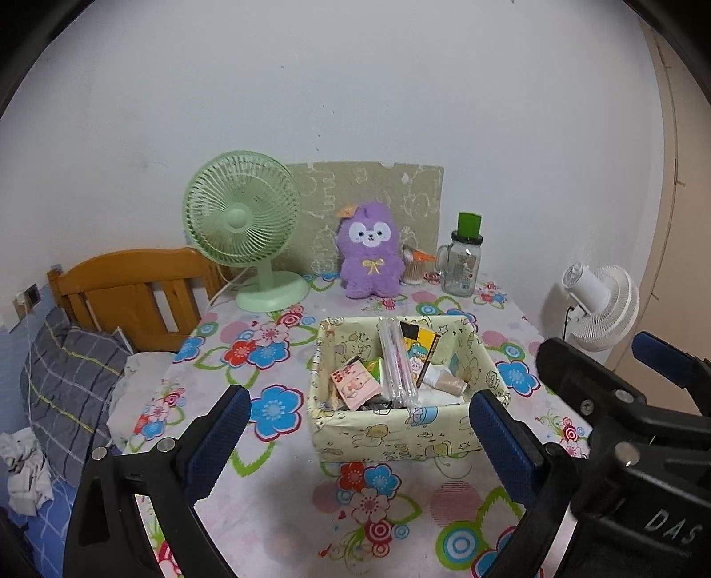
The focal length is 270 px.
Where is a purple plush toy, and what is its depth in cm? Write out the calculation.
Position in the image: (369, 235)
Edge pixels: (342, 253), (399, 247)
Size in the image = √((399 − 342)² + (253 − 247)²) = 57 px
True size ≈ 12.5 cm
Depth = focal length × true size / size in the image = 270 × 12.5 / 57 = 59.2 cm
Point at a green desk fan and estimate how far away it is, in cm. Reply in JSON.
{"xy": [240, 203], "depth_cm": 38.7}
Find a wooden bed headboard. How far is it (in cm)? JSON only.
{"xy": [129, 279], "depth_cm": 63.4}
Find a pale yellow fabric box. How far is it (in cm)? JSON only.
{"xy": [423, 432], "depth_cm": 23.6}
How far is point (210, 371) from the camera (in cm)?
39.2
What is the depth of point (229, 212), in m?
0.388
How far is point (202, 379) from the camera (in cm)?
37.5
